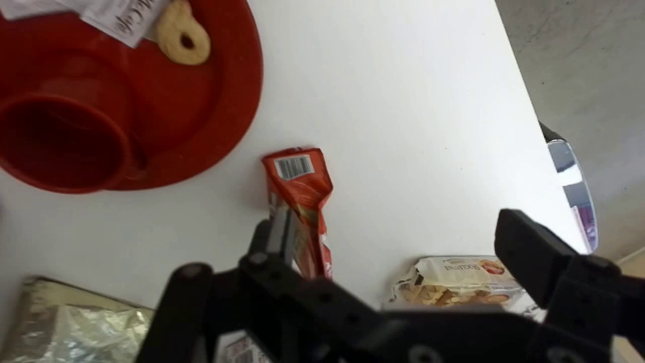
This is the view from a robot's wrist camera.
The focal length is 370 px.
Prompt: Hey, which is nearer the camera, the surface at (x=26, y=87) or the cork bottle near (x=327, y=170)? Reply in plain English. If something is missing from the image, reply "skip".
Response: skip

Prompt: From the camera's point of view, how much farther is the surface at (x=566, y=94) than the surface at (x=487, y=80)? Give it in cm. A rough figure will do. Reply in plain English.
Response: Looks like 120 centimetres.

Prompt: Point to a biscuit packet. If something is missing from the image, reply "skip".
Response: (x=458, y=274)

